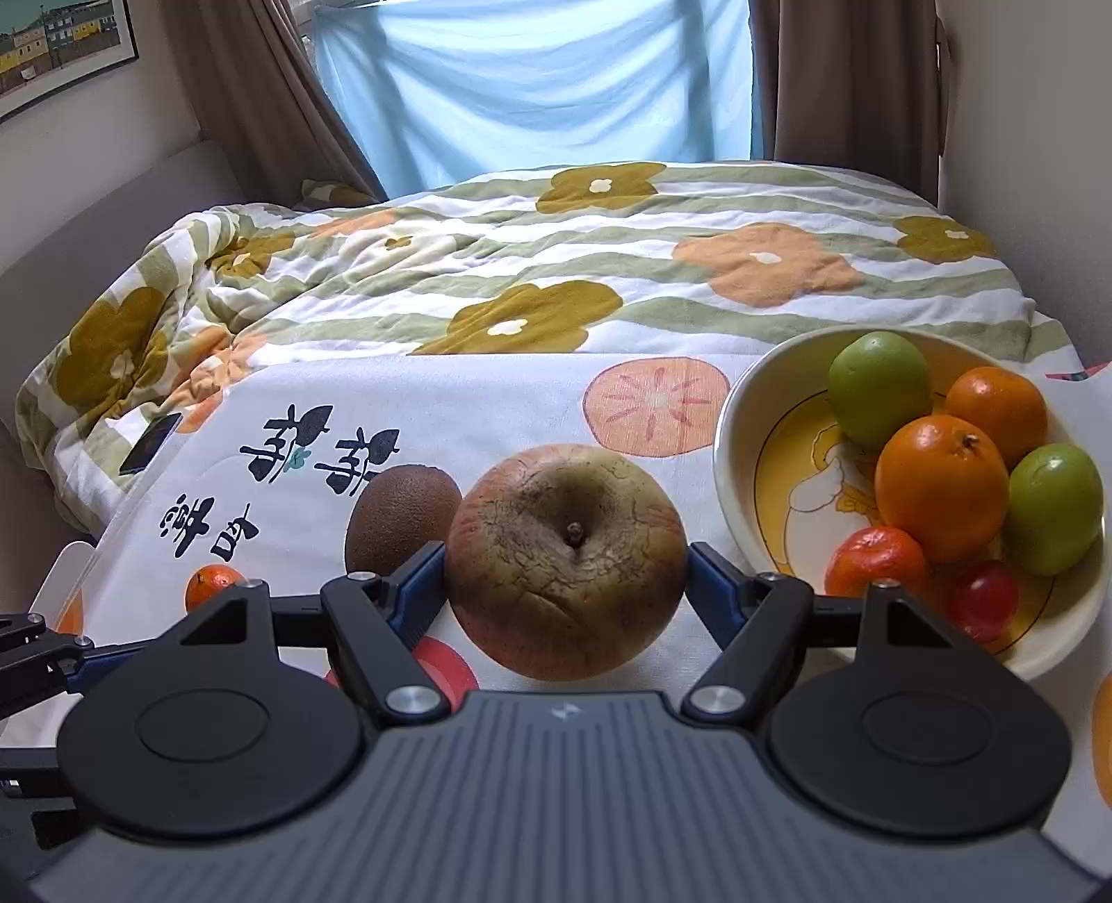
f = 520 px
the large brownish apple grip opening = 2.4in.
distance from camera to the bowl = 8.3in.
